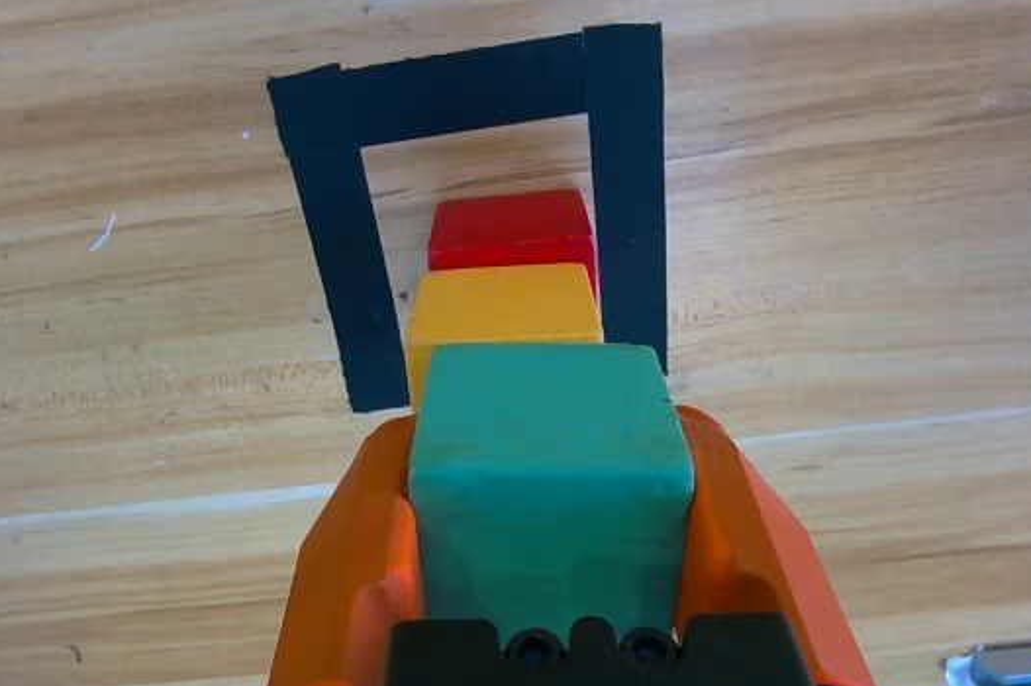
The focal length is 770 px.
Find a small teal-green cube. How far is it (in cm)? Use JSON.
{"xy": [553, 469], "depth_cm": 11.0}
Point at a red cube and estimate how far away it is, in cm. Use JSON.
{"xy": [543, 226], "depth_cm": 18.9}
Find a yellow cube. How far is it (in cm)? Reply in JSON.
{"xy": [518, 302], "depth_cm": 16.5}
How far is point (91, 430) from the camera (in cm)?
25.6
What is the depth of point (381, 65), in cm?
19.9
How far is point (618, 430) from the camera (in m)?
0.116
